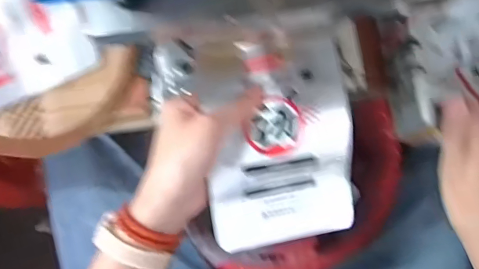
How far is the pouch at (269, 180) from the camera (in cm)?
36.3
